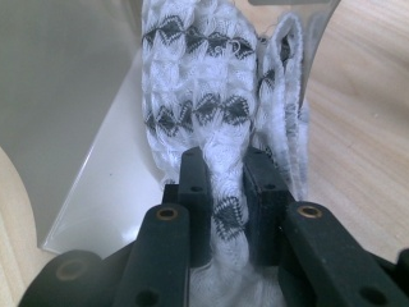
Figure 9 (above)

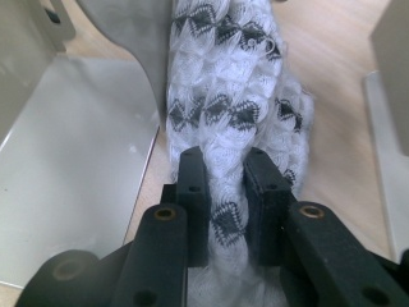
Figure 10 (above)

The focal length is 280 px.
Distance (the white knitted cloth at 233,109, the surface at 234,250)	4.4 cm.
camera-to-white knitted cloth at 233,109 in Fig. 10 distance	9.3 cm.
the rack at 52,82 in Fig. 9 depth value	11.3 cm.
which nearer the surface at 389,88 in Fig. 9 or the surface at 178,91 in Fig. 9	The surface at 178,91 in Fig. 9.
